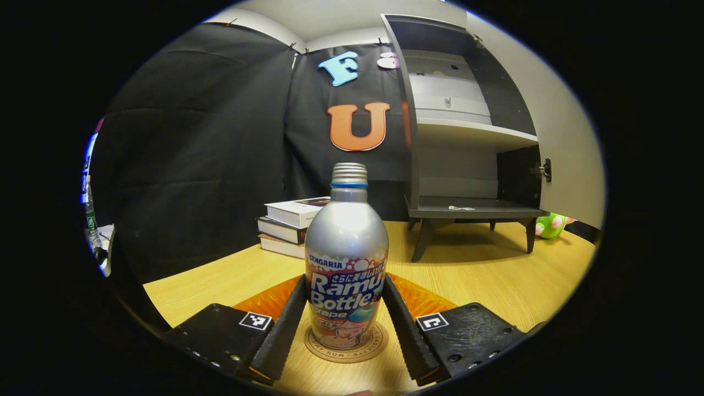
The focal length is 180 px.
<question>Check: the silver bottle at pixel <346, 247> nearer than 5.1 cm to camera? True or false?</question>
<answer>False.</answer>
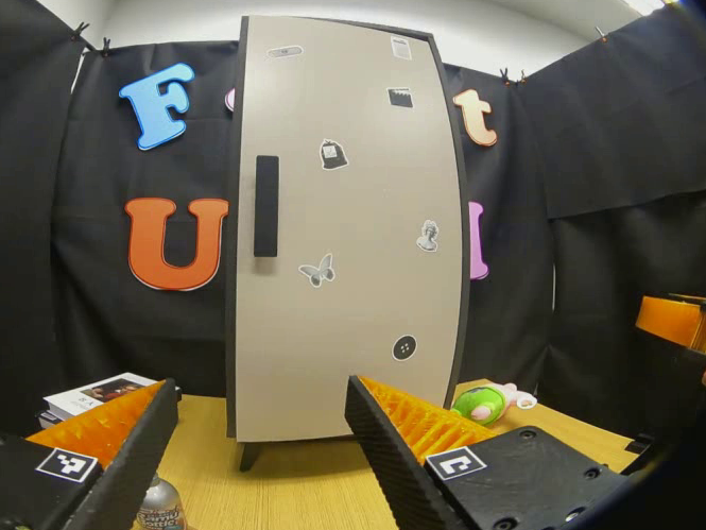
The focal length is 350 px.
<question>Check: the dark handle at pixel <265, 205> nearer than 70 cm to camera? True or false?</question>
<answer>True.</answer>
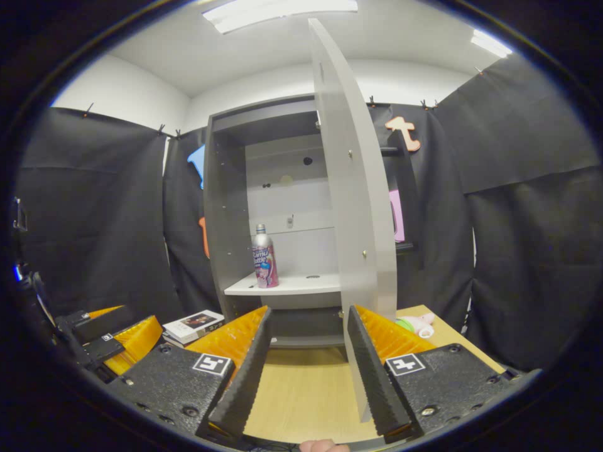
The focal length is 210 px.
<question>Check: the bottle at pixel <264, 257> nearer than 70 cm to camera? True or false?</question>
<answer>True.</answer>
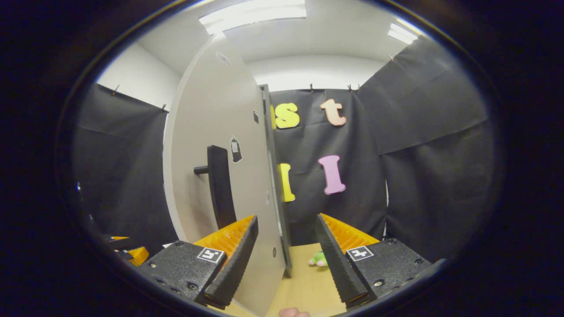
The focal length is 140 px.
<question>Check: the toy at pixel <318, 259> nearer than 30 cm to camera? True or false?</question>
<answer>False.</answer>
